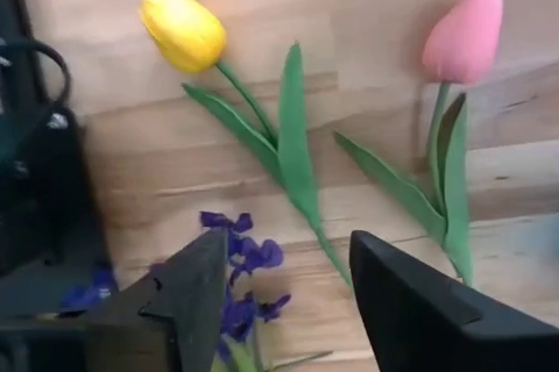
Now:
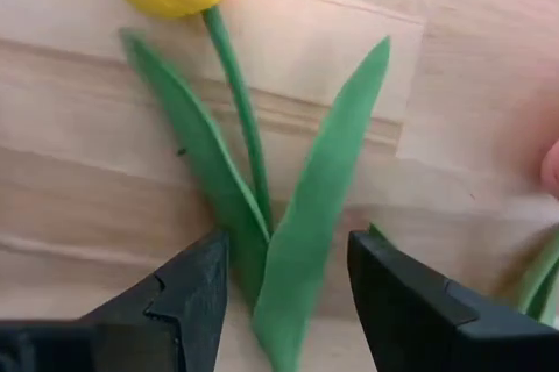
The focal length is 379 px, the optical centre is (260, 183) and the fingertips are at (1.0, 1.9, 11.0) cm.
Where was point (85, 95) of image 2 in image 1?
[176, 116]
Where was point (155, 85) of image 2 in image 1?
[202, 102]
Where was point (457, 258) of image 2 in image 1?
[398, 131]
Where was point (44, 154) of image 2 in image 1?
[169, 147]
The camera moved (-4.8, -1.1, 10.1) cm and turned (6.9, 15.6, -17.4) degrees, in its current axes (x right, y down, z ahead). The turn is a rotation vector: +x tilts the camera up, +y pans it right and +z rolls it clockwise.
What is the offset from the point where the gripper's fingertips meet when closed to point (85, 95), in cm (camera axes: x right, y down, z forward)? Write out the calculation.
Match in image 1: (176, 116)
Lens distortion: small, but the point shifts too little to triangulate reliably
Depth by eye ≈ 10.5 cm
Right of the camera = (x − centre x) × depth / focal length = (85 − 260) × 10.5 / 379 = -4.8 cm
Down from the camera = (y − centre y) × depth / focal length = (95 − 183) × 10.5 / 379 = -2.4 cm
Offset = (right, down, depth) − fingertips = (-4.8, -2.4, 10.5) − (1.0, 1.9, 11.0) = (-5.8, -4.3, -0.5) cm
Between the fingers? no
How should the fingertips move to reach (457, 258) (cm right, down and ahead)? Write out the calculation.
Match in image 1: (398, 131)
Lens distortion: small
With the camera's turn undone = (398, 131) rotated by (-6.9, -15.6, 17.4) degrees = (292, 204)
Shift in x = 292 − 457 = -165 px
Pixels from centre = 292 − 260 = 32 px
Depth = (focal length × move right − pixels from centre × move ahead) / shift = (379 × (-4.8) − 32 × 10.1) / (-165) = (-1819.2 − 323.2) / (-165) = -2142.4 / (-165) = 13.0 cm
Right of the camera = (x − centre x) × depth / focal length = (457 − 260) × 13.0 / 379 = 6.8 cm
Down from the camera = (y − centre y) × depth / focal length = (258 − 183) × 13.0 / 379 = 2.6 cm
Offset = (right, down, depth) − fingertips = (6.8, 2.6, 13.0) − (1.0, 1.9, 11.0) = (5.8, 0.7, 2.0) cm
Between the fingers? no
